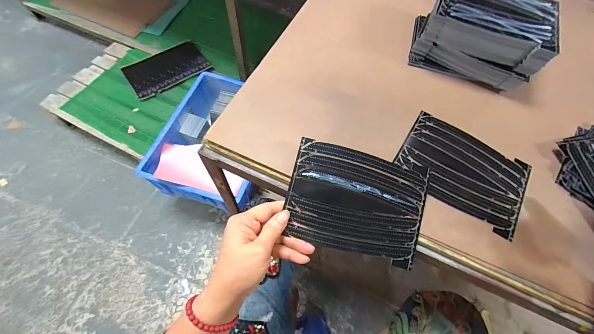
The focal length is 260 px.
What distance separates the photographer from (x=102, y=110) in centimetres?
111.8

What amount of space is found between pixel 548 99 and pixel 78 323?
1393 millimetres

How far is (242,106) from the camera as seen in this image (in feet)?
1.191

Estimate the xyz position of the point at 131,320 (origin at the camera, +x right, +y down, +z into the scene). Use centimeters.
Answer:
(-58.5, 54.2, 93.1)

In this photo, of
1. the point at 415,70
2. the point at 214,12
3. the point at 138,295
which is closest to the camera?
the point at 415,70

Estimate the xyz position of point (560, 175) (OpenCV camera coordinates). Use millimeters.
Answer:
(351, 11, 351)

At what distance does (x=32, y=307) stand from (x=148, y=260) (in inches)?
15.41

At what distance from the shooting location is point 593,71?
0.439 m

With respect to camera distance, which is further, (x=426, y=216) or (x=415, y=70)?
(x=415, y=70)

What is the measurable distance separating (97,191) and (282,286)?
103.9cm

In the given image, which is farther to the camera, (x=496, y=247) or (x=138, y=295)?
(x=138, y=295)

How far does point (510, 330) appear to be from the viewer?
70.3 cm

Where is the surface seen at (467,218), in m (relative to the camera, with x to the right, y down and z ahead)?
(0.202, 0.062, 0.312)

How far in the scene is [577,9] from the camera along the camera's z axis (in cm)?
51.5

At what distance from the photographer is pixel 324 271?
0.760 meters

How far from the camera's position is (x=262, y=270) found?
0.888 ft

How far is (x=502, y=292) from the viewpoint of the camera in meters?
0.307

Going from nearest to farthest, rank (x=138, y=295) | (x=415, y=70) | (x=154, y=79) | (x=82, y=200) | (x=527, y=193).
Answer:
(x=527, y=193), (x=415, y=70), (x=138, y=295), (x=82, y=200), (x=154, y=79)

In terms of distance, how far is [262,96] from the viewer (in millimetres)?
371

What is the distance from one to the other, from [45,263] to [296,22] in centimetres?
123.7

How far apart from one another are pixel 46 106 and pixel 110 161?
0.336 metres

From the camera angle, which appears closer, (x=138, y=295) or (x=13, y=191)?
(x=138, y=295)

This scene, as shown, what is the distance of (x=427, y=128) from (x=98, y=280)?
1.178 m
